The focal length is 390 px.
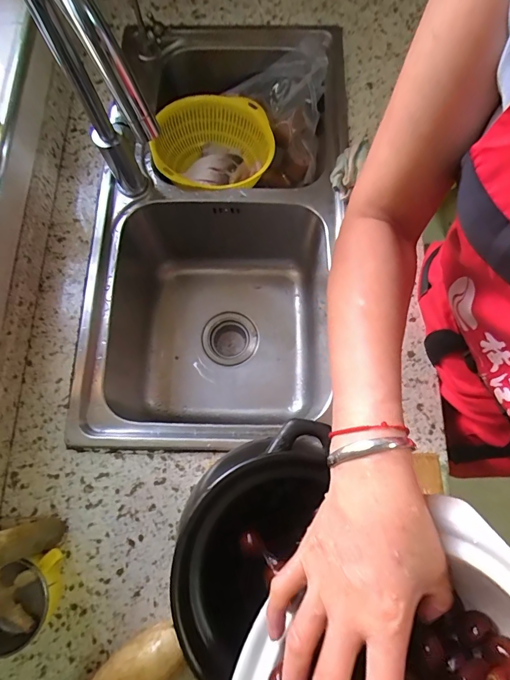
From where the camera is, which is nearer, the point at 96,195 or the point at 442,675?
the point at 442,675

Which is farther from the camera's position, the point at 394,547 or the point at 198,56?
the point at 198,56

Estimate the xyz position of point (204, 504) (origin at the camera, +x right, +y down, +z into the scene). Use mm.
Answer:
(-43, 139, 326)

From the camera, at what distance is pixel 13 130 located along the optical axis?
54.4 centimetres

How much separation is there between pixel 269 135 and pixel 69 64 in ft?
1.219

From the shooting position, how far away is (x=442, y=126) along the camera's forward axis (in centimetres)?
25.1

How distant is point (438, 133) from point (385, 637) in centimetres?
30.9

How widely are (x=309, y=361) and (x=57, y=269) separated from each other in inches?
17.63

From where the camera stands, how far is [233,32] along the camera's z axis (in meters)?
0.711

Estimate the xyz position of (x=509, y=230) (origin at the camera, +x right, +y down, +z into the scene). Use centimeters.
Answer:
(15.2, -6.5, 23.1)

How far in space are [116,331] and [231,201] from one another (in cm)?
32.7

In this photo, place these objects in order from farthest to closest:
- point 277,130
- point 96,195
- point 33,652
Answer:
point 277,130, point 96,195, point 33,652

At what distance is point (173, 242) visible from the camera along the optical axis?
723mm

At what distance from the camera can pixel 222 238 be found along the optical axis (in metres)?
0.721

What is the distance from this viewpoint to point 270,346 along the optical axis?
77.0cm

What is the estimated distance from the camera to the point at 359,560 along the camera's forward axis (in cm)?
23.3

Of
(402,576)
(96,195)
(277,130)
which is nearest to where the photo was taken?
(402,576)

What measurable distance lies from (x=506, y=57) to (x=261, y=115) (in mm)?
588

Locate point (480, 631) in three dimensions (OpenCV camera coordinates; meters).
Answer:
(0.143, 0.186, 0.246)

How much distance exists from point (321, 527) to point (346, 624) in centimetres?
5.4

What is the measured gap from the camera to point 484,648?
0.802 ft

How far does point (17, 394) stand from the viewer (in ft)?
1.760

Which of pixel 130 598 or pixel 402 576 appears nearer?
pixel 402 576
